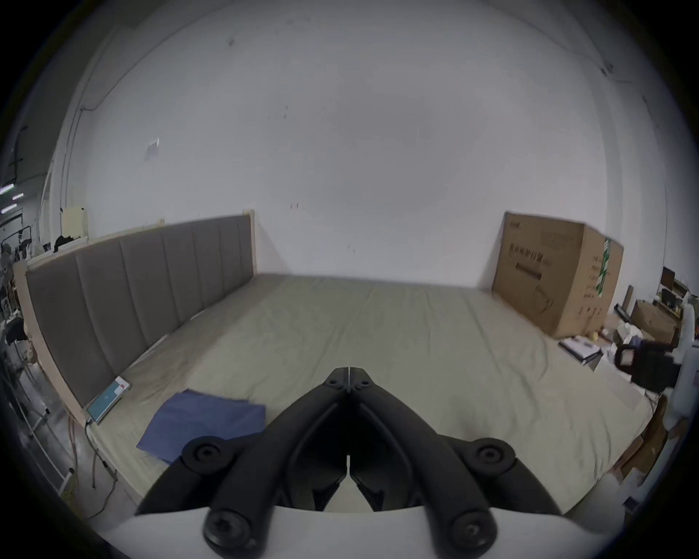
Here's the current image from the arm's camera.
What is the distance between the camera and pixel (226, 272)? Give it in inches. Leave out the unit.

34.2

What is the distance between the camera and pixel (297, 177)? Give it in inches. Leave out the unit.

40.5

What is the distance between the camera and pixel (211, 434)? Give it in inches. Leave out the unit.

9.7

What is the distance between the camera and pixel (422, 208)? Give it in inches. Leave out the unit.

41.0

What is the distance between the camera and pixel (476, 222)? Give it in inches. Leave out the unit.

40.8

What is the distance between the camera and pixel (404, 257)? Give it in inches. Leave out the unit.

44.7

